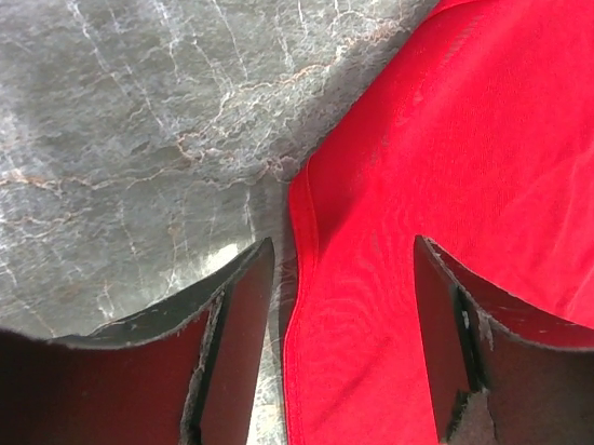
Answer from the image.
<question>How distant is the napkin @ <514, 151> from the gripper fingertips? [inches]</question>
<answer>5.2 in.</answer>
